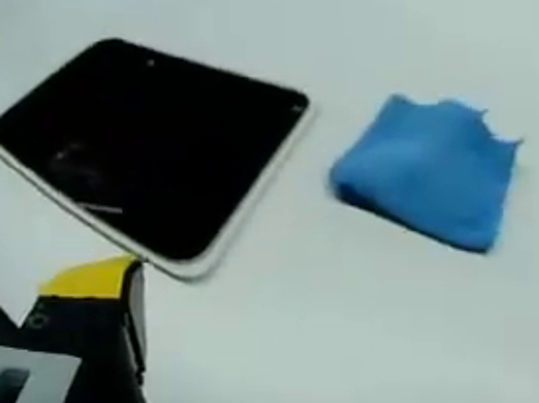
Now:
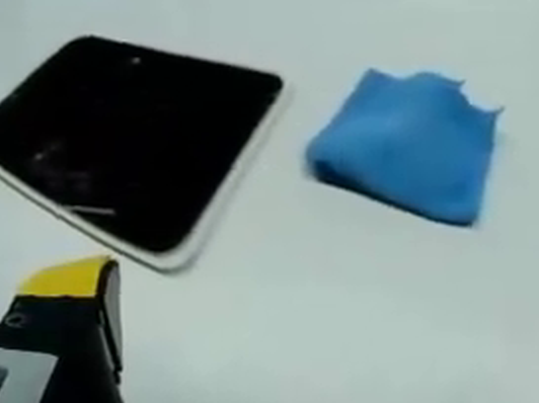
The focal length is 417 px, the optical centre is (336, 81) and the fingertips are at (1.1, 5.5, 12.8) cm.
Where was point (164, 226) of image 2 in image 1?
[186, 234]
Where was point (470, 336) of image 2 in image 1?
[478, 360]
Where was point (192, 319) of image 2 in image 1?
[210, 328]
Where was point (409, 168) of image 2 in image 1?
[430, 195]
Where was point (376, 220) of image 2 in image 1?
[393, 243]
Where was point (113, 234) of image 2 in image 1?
[133, 238]
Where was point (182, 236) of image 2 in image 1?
[205, 245]
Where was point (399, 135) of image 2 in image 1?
[422, 161]
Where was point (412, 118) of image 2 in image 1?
[435, 145]
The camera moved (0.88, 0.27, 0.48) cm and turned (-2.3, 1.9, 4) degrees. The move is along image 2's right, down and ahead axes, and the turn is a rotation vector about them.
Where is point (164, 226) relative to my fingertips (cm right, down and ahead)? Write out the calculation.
Same point in image 1: (186, 234)
Lens distortion: too large to triangulate
Depth by eye ~ 19.6 cm
Right of the camera ~ -9.0 cm
Down from the camera ~ 7.6 cm
Offset = (right, down, depth) - fingertips = (-9.0, 7.6, 19.6) - (1.1, 5.5, 12.8) = (-10.1, 2.1, 6.8) cm
Between the fingers? no
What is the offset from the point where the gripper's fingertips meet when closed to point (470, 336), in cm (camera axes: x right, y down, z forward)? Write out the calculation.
Same point in image 1: (478, 360)
Lens distortion: too large to triangulate
Depth by eye ~ 15.7 cm
Right of the camera ~ 6.1 cm
Down from the camera ~ 11.6 cm
Offset = (right, down, depth) - fingertips = (6.1, 11.6, 15.7) - (1.1, 5.5, 12.8) = (5.0, 6.1, 2.9) cm
Between the fingers? no
